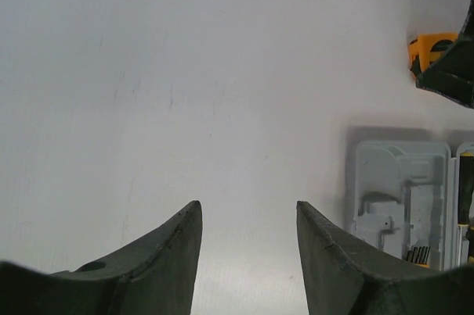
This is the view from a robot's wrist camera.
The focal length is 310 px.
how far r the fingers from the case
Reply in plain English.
Estimated at 26.0 centimetres.
